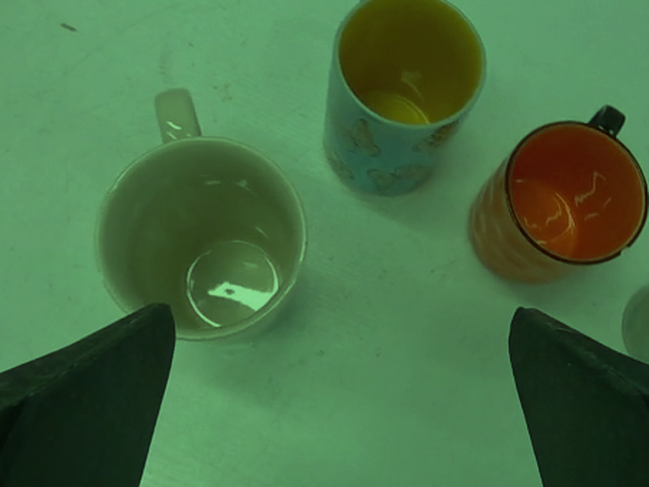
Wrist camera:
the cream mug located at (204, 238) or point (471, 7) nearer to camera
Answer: The cream mug located at (204, 238)
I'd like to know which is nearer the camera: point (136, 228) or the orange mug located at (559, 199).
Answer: Point (136, 228)
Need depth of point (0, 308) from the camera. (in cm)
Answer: 36.8 centimeters
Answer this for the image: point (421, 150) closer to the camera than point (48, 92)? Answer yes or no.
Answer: Yes
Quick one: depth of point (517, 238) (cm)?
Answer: 31.6 centimeters
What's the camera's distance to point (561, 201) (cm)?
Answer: 39.5 centimeters
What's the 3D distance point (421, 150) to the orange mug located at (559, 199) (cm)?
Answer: 13.8 centimeters
